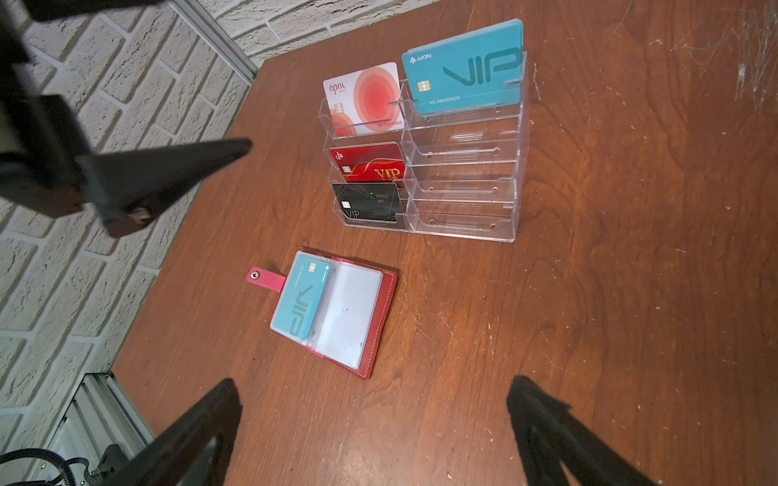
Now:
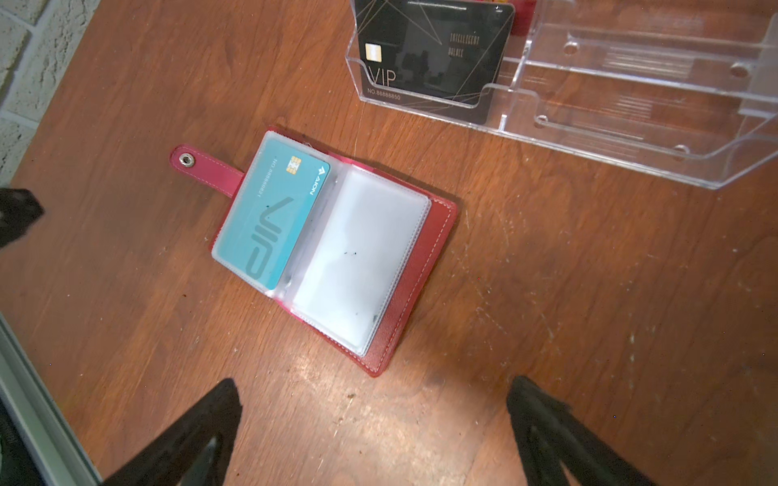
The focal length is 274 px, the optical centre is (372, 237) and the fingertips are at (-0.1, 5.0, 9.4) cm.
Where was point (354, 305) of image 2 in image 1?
[349, 339]
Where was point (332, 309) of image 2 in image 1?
[338, 344]
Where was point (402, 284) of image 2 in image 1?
[373, 322]
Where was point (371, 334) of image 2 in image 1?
[360, 355]
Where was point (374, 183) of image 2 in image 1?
[353, 269]
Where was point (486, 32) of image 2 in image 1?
[389, 193]
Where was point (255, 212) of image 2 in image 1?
[293, 298]
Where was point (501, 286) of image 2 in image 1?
[425, 312]
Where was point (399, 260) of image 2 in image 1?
[370, 308]
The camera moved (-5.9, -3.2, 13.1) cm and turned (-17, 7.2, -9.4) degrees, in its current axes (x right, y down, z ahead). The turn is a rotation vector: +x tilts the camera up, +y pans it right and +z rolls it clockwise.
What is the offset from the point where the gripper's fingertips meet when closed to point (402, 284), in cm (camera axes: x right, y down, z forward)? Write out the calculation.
Same point in image 1: (373, 322)
Lens distortion: small
With the camera's turn undone = (373, 322) rotated by (17, -7.2, 9.4) degrees = (332, 235)
Disparity in x = 332 - 402 = -70 px
Pixels from centre = 332 - 372 = -40 px
Depth = (focal length * move right - pixels from centre * move ahead) / disparity = (274 * (-5.9) - (-40) * 13.1) / (-70) = (-1616.6 - (-524)) / (-70) = -1092.6 / (-70) = 15.6 cm
Right of the camera = (x - centre x) * depth / focal length = (402 - 372) * 15.6 / 274 = 1.7 cm
Down from the camera = (y - centre y) * depth / focal length = (284 - 237) * 15.6 / 274 = 2.7 cm
From the fingertips = (right, down, depth) - fingertips = (1.7, 2.7, 15.6) - (-0.1, 5.0, 9.4) = (1.8, -2.3, 6.2) cm
Is that point where the fingertips would close? no
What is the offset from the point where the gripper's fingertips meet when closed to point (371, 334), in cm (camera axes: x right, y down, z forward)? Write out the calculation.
Same point in image 1: (360, 355)
Lens distortion: small, but non-square pixels can throw off triangulation
Estimated depth ≈ 15.9 cm
Right of the camera ≈ -0.1 cm
Down from the camera ≈ 5.3 cm
From the fingertips = (right, down, depth) - fingertips = (-0.1, 5.3, 15.9) - (-0.1, 5.0, 9.4) = (0.0, 0.3, 6.5) cm
Is that point where the fingertips would close? no
